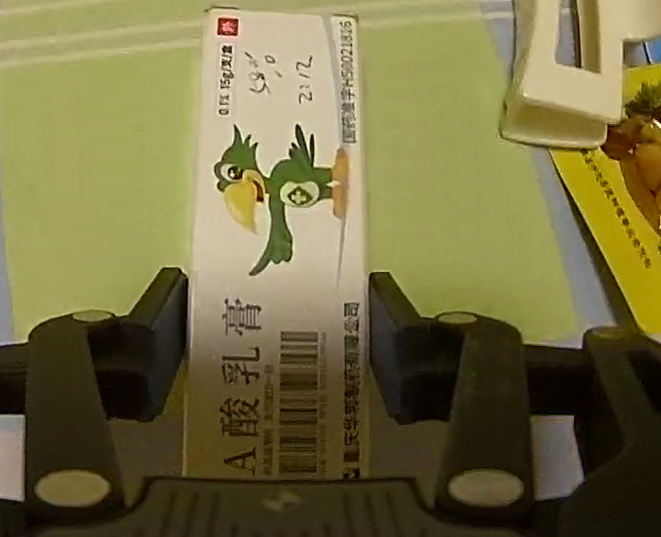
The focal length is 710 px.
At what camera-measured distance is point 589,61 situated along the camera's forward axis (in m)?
0.185

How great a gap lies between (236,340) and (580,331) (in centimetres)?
9.7

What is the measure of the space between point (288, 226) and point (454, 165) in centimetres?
5.9

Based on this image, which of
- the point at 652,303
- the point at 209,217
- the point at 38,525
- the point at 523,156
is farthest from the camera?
the point at 523,156

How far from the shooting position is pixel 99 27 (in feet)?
0.590

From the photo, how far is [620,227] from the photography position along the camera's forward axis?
0.599ft

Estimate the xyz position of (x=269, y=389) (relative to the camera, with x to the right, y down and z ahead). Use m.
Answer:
(-0.013, 0.026, 0.151)

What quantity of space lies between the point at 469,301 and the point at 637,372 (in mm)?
96

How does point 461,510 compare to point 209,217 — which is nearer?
point 461,510

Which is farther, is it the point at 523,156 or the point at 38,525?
the point at 523,156

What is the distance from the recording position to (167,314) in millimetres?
130

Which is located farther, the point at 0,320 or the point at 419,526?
the point at 0,320

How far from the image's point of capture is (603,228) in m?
0.184

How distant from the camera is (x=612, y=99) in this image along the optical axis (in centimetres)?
17.5

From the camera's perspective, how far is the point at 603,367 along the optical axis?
0.299ft

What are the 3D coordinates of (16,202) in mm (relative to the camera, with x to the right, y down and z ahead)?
(-79, -15, 168)

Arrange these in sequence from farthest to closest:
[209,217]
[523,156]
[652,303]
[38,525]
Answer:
[523,156], [652,303], [209,217], [38,525]

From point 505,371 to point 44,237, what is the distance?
0.123 meters

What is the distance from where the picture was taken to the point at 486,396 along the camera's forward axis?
0.281 feet

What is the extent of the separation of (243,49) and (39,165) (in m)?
0.061

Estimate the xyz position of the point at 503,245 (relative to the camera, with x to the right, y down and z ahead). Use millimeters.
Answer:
(48, -5, 192)

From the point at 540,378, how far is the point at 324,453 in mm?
63

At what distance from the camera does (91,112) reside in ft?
0.577
